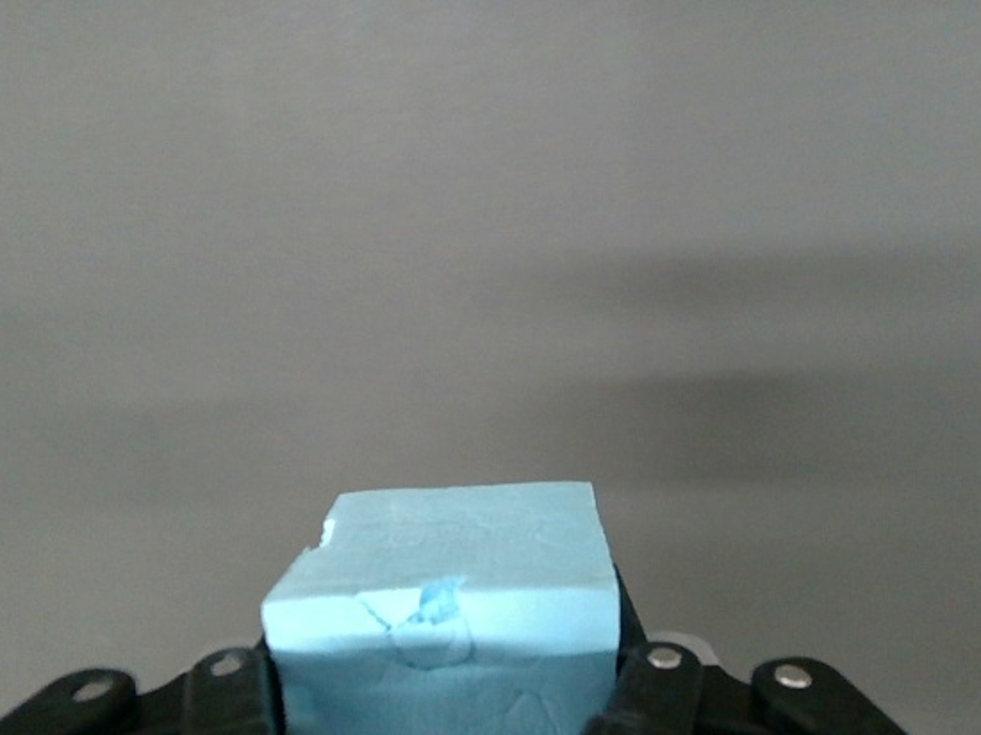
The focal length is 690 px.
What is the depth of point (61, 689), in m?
0.10
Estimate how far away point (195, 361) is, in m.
0.42
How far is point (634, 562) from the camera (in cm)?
44.7
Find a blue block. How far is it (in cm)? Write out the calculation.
Pixel: (443, 637)
Edges: (266, 634), (618, 634)
Span in pixels = 618 - 266 = 352 px
Physical span ≈ 6.1 cm
Depth = focal length × physical span / span in pixels = 690 × 6.1 / 352 = 12.0 cm
